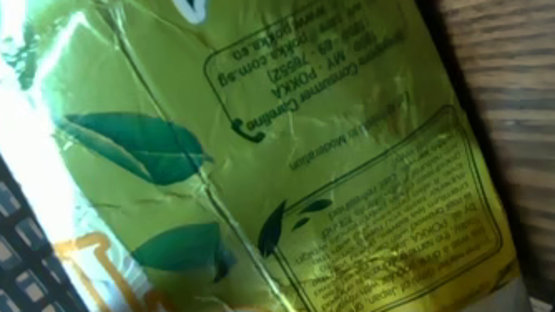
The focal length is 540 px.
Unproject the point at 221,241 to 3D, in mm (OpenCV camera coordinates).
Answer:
(-7, 11, 71)

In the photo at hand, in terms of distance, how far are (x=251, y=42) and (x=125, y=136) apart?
18 mm

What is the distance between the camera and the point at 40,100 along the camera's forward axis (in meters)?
0.064

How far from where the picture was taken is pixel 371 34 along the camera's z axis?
0.067m

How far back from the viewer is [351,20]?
0.066 metres

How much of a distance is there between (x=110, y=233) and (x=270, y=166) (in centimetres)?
2.1

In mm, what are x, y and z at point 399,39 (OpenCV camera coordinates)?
(16, -15, 69)

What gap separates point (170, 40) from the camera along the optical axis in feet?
0.203

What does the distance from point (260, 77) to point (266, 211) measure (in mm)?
18

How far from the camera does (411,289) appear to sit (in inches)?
3.14

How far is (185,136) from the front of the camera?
6.6 cm

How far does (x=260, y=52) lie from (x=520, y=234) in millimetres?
60

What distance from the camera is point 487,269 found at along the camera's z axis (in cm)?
8.2

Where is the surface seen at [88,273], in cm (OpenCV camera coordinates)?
(-2.3, 1.4, 7.2)

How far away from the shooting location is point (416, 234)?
7.7cm

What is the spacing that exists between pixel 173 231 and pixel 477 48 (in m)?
0.049

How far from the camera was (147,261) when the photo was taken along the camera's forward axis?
0.233 feet

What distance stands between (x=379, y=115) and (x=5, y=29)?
4.4cm
